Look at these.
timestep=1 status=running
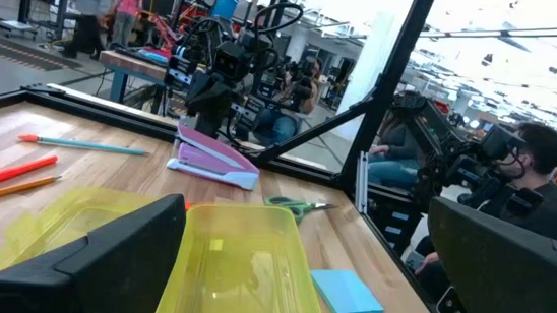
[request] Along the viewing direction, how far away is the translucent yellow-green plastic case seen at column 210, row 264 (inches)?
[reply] 15.6
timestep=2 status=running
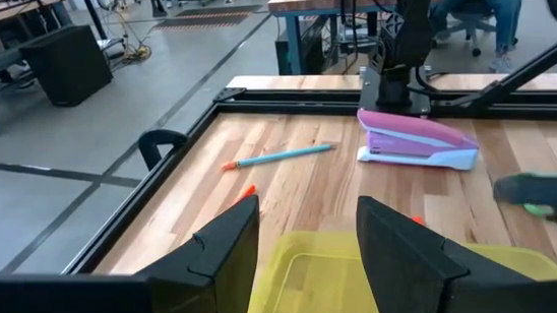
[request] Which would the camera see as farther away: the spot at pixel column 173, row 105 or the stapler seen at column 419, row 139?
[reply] spot at pixel column 173, row 105
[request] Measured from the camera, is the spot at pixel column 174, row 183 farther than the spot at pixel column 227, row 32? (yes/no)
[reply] no
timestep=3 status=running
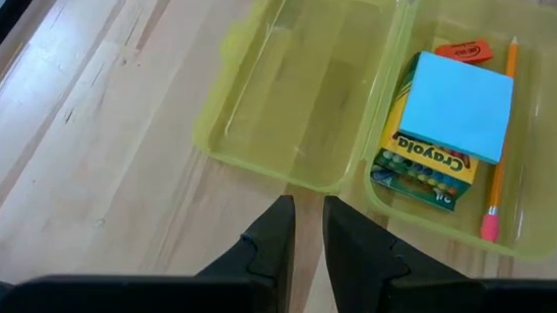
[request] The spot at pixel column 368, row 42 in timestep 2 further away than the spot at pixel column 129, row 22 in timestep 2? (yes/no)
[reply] no
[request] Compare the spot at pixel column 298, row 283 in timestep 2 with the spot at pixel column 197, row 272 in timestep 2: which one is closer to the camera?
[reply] spot at pixel column 197, row 272 in timestep 2
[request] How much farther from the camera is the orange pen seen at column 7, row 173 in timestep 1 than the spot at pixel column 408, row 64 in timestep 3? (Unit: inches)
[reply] 4.9
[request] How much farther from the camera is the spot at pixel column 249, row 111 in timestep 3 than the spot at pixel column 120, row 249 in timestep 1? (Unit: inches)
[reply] 9.1
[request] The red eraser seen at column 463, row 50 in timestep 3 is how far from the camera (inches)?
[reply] 11.9
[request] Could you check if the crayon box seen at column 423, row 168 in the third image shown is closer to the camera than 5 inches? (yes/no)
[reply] no
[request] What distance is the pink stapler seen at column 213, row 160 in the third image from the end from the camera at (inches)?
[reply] 23.9
